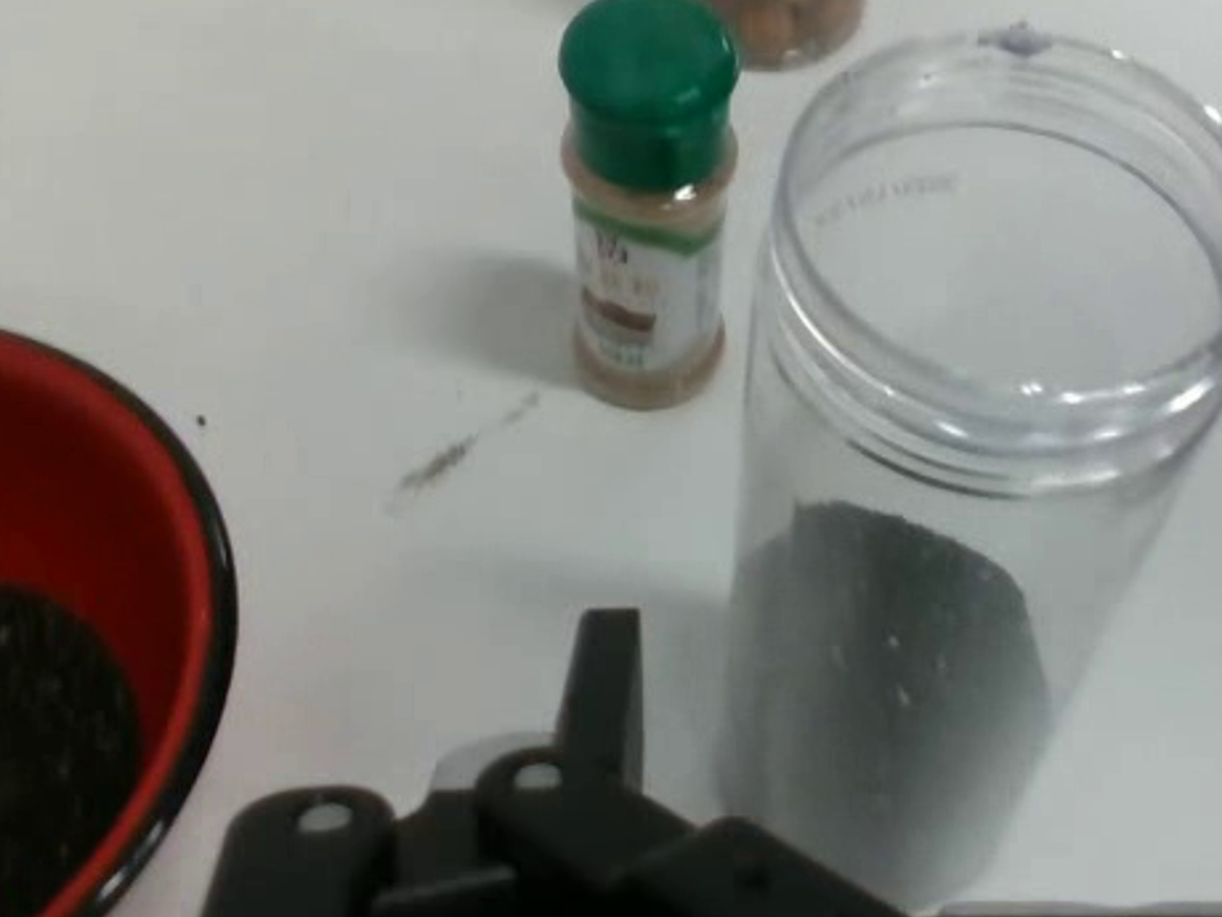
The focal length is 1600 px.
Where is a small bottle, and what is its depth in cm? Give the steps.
Location: (646, 62)
Edge pixels: (575, 199), (723, 199)
Size in the image = 723 - 575 = 148 px
Physical size ≈ 3.1 cm
Depth = focal length × physical size / size in the image = 1600 × 3.1 / 148 = 33.5 cm
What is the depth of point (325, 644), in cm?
35.8
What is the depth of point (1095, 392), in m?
0.197
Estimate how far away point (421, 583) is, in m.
0.368
